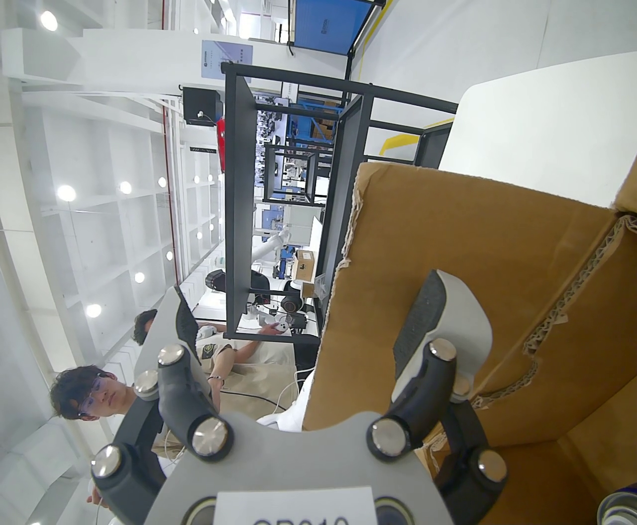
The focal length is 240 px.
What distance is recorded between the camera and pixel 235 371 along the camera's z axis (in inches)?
38.29

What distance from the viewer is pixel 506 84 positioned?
1.057 ft

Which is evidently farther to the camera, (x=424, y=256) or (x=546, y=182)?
(x=546, y=182)

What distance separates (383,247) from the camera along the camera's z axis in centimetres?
11.0

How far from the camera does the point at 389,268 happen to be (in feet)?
0.373

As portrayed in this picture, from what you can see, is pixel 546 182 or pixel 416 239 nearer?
pixel 416 239

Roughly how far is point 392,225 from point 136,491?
0.398ft

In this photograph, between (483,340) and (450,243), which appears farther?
(450,243)

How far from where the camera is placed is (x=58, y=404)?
80.3cm

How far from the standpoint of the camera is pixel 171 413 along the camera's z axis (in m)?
0.067

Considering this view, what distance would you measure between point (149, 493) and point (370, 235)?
0.112 meters

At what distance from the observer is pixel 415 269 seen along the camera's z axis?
0.369 ft

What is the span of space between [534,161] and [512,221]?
0.959 ft

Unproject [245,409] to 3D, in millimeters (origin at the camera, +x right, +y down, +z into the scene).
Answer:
(-219, 488, 821)

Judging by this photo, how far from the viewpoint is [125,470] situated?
62mm

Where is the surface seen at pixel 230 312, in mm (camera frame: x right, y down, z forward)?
(-260, 158, 791)

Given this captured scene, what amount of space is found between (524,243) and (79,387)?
4.135 ft
